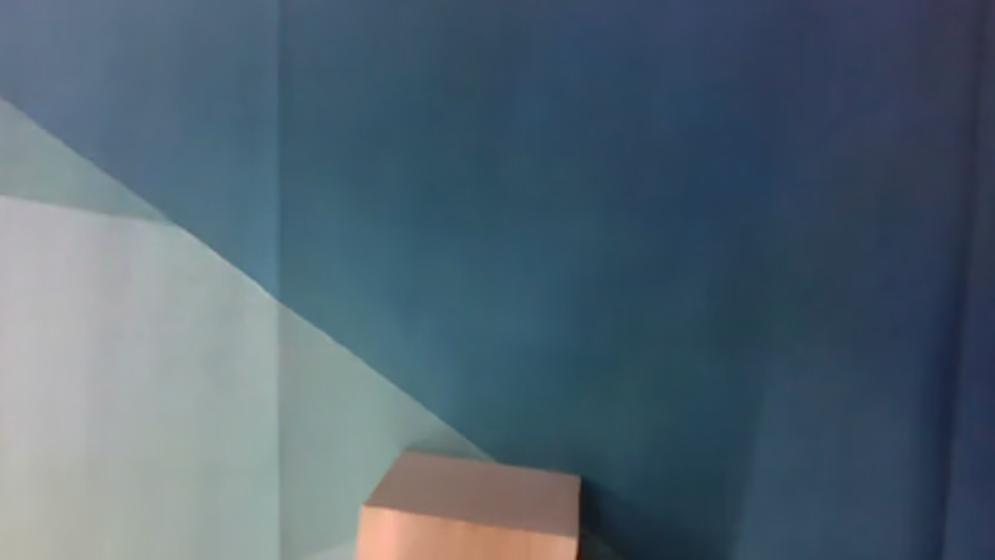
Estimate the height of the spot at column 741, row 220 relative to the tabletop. 0.0 centimetres
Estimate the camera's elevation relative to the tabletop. 31.6 centimetres
